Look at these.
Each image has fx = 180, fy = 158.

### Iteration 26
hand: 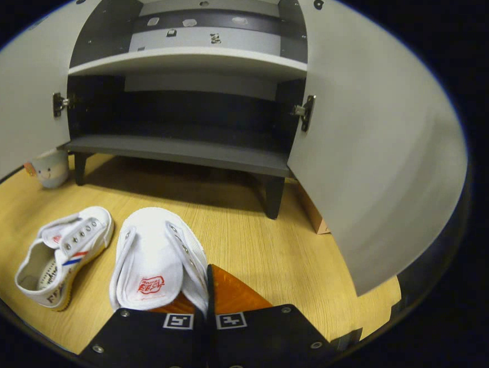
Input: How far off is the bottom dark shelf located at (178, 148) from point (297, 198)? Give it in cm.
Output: 34.5

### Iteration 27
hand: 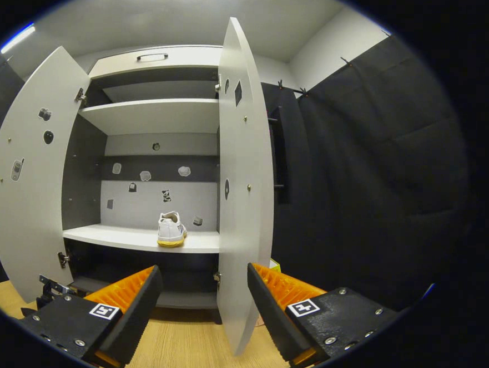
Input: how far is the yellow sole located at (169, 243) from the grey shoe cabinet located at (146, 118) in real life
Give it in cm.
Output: 47.7
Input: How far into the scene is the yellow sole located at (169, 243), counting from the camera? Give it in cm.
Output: 38.8
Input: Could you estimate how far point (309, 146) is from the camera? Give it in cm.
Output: 102.9
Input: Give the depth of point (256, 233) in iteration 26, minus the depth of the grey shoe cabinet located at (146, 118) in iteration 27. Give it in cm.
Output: -17.0
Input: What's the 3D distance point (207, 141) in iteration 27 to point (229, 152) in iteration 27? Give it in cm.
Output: 46.4

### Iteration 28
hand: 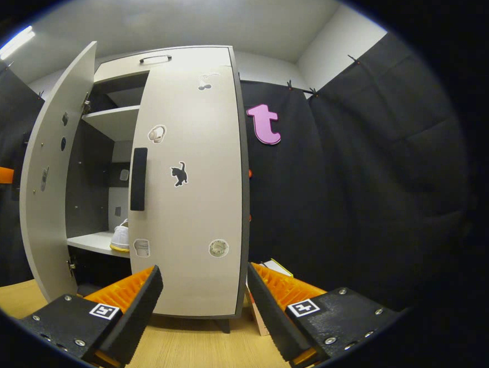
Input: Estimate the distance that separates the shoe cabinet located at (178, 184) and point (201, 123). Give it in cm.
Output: 17.1
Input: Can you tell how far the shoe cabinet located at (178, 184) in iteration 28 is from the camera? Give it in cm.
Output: 35.0
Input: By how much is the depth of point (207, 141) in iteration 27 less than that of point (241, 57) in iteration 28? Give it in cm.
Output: 69.4
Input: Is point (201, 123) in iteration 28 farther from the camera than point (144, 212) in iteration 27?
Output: No.
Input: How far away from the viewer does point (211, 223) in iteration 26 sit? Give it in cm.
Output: 32.5
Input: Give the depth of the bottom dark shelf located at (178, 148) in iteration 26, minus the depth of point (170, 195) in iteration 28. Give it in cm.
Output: -5.1
